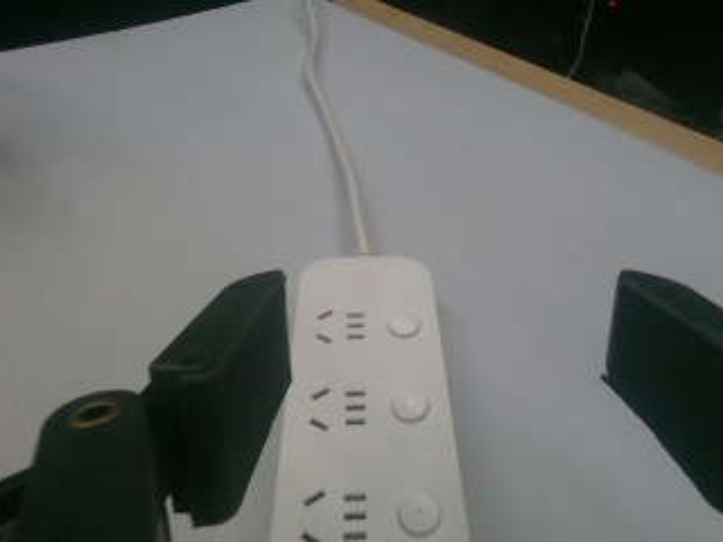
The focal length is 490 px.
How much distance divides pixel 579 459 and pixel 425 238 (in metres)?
0.159

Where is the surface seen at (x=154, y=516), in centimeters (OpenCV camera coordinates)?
(-2.0, 2.4, 4.8)

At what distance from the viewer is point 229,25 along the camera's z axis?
57.9 cm

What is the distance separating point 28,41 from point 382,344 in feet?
1.836

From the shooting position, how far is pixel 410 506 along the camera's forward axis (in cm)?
17.1

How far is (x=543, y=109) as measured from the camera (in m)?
0.450

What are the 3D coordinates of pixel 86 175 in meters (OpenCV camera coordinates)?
(-0.195, -0.069, 0.363)

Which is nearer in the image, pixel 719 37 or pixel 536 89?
pixel 536 89

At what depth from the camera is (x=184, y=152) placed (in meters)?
0.386

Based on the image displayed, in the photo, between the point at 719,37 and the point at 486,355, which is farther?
the point at 719,37

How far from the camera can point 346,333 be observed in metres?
0.226

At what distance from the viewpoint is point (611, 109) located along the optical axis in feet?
1.505

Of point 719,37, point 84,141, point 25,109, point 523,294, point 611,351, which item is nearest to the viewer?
point 611,351

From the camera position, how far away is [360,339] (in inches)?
8.78

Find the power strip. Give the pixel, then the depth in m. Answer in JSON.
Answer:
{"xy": [369, 416], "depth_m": 0.196}

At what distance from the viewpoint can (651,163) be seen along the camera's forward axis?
0.389 m

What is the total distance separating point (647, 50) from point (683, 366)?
207.4cm

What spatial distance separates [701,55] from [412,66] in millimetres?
1587
